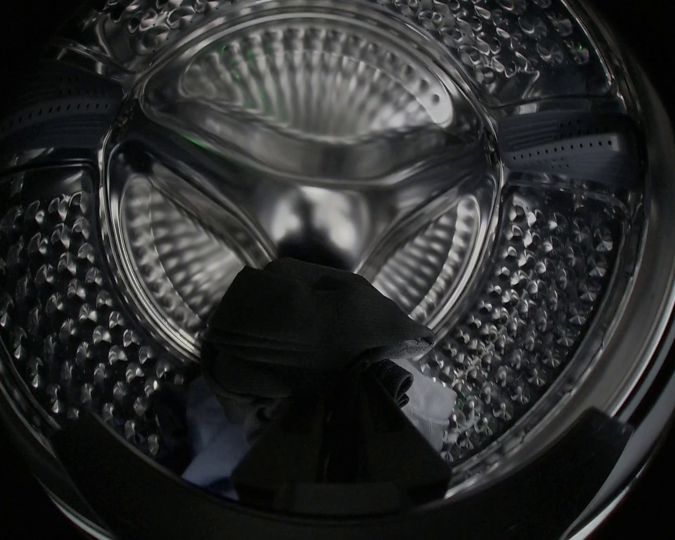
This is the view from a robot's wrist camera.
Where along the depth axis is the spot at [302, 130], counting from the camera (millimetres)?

That's 121 millimetres.

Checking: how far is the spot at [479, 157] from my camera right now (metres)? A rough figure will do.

About 0.17 metres.

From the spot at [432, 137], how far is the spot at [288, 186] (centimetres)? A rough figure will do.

Roughly 16 centimetres in a straight line.

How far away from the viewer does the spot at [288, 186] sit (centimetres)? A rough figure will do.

I'd estimate 13 centimetres.

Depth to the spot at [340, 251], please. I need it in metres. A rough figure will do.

About 0.15 metres.

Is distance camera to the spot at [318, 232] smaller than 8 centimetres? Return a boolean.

False

